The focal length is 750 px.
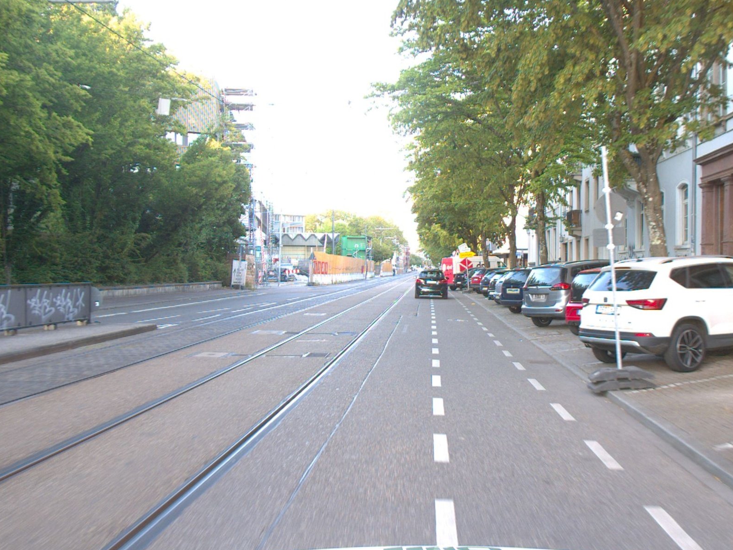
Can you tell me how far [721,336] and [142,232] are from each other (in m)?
31.9

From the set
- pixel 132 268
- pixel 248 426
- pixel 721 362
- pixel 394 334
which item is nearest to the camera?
pixel 248 426

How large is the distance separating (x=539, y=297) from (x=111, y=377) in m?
12.0

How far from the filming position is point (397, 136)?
3124 centimetres

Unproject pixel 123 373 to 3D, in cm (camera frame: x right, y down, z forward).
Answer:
(-327, 127, 1022)

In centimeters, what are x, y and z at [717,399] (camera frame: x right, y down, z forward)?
(390, 132, 812)

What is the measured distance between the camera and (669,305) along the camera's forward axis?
1056cm

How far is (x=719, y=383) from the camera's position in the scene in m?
9.04

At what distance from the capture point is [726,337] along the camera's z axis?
10985mm

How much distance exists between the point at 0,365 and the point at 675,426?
9515 millimetres

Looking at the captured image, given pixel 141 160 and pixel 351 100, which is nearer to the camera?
pixel 351 100

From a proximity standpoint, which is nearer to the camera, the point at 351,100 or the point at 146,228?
the point at 351,100

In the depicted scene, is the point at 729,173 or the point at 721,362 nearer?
the point at 721,362

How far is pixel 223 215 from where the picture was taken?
54.0 metres

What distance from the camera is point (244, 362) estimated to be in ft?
38.1

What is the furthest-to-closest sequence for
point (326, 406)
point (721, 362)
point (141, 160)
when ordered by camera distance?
point (141, 160)
point (721, 362)
point (326, 406)

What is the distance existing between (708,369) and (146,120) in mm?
32815

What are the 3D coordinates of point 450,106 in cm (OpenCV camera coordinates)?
(349, -668, 3088)

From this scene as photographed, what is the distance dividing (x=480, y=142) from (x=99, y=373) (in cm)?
2708

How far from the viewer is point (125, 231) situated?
4207cm

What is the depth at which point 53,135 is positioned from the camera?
25603 millimetres

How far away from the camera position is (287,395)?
338 inches

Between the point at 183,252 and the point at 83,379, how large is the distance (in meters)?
37.6
